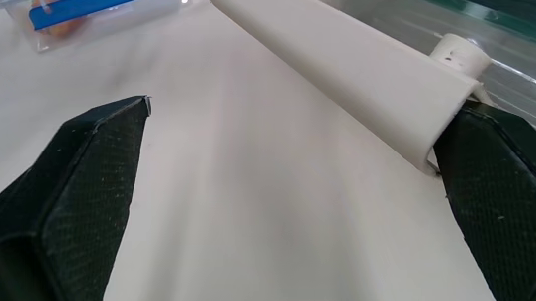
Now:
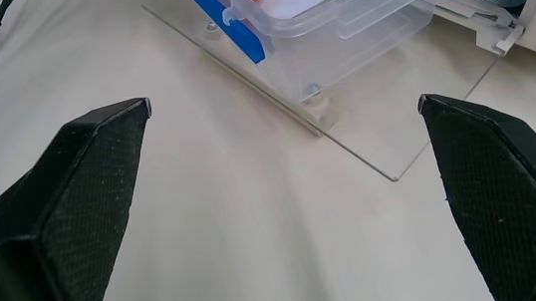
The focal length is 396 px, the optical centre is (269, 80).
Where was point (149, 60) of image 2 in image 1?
[151, 176]
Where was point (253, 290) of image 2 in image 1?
out of view
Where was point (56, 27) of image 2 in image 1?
[79, 106]
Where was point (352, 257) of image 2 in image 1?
out of view
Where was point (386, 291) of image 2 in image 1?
out of view
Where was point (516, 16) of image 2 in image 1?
out of view
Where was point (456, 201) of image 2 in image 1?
on the gripper
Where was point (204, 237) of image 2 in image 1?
out of view
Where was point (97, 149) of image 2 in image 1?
on the gripper
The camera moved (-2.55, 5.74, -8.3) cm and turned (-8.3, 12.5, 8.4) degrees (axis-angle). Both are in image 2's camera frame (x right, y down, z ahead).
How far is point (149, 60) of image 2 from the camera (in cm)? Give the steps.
Match in image 1: (151, 176)
Lens distortion: small
With the camera's turn undone = (151, 176) rotated by (8.3, -12.5, -8.4) degrees = (67, 146)
Disparity in y = 146 - 60 = 86 px
Pixels from centre = 146 - 80 = 66 px
Depth = (focal length * move down - pixels from centre * move ahead) / disparity = (396 * 5.74 - 66 * (-8.3)) / 86 = (2273.04 - (-547.8)) / 86 = 2820.84 / 86 = 32.8 cm
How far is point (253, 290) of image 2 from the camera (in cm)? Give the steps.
Match in image 1: out of view, so can't triangulate
Estimated depth ~ 19.0 cm
